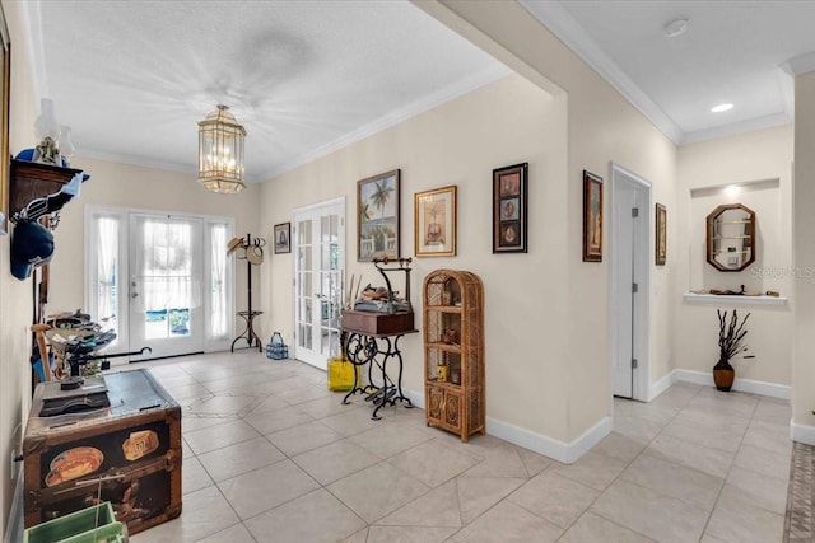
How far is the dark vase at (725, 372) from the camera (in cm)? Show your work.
Opposite edges: (723, 357), (723, 391)
True size: about 34.8 cm
Size in pixels = 391 - 357 = 34 px
Focal length: about 400 px
Depth = focal length * true size / size in pixels = 400 * 34.8 / 34 = 409.4 cm
